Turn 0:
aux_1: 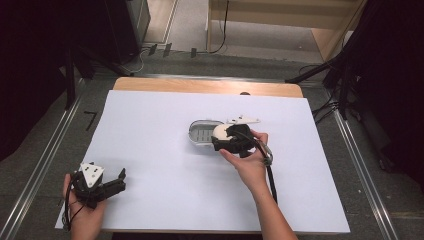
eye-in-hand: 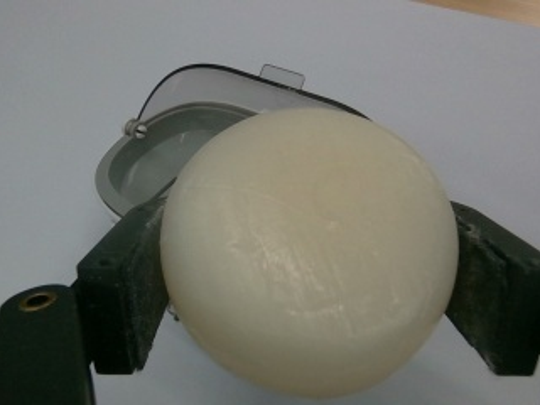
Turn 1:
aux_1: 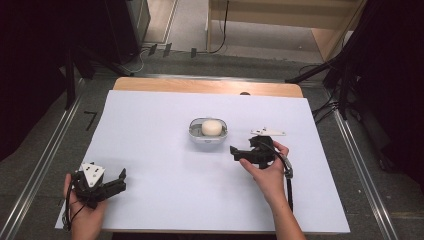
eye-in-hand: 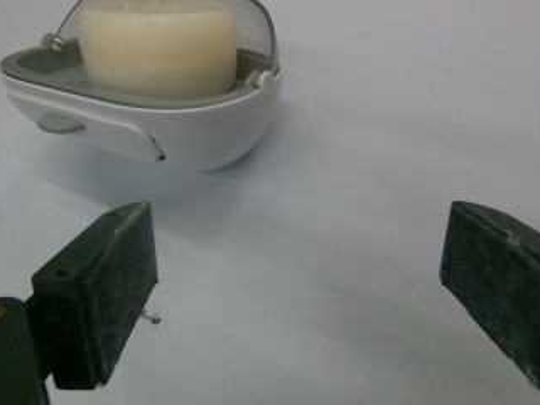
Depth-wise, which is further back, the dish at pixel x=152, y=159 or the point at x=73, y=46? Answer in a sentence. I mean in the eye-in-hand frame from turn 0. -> It's the point at x=73, y=46.
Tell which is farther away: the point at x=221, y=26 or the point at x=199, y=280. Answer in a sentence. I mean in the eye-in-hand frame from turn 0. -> The point at x=221, y=26 is further away.
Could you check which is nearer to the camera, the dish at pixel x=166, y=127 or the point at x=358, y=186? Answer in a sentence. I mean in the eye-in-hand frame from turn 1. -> Pretty sure it's the dish at pixel x=166, y=127.
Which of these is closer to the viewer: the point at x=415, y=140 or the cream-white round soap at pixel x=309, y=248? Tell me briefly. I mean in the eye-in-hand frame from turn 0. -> Looks like the cream-white round soap at pixel x=309, y=248.
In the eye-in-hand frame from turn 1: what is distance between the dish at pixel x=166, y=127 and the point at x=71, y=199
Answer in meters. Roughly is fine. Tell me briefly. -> Roughly 0.10 meters.
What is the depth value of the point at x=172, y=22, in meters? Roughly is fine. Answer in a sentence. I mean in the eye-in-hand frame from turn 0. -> The depth is 0.30 meters.
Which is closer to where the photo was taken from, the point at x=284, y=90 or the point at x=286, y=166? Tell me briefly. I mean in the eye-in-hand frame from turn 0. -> The point at x=286, y=166, by the look of it.
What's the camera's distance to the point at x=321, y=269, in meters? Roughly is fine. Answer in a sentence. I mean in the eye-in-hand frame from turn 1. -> It's about 0.15 meters away.
